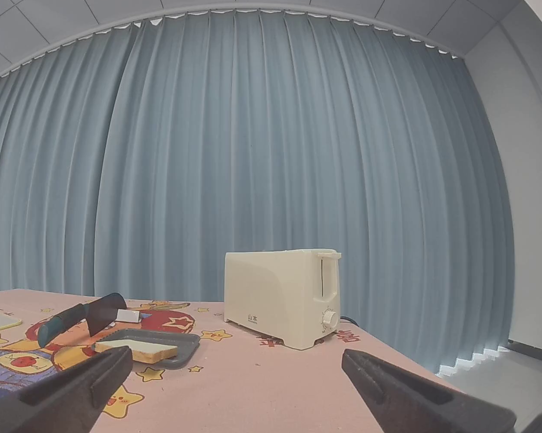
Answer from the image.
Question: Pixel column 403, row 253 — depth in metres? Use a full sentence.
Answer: The camera sees pixel column 403, row 253 at a depth of 1.31 m.

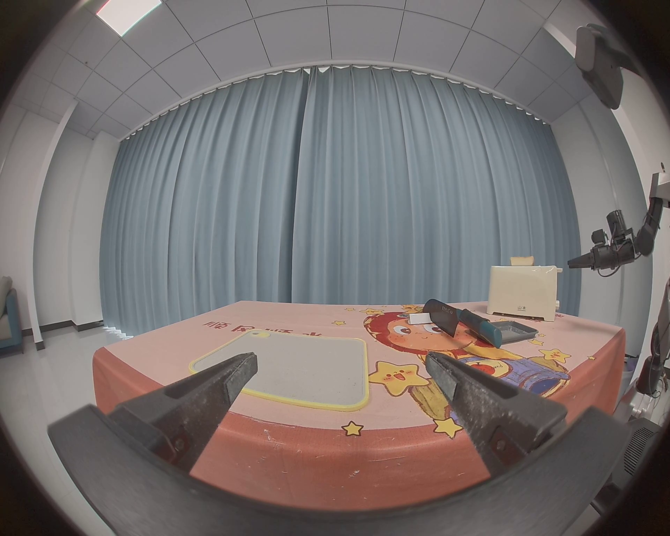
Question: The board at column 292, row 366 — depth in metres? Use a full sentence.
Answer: The camera sees the board at column 292, row 366 at a depth of 0.24 m.

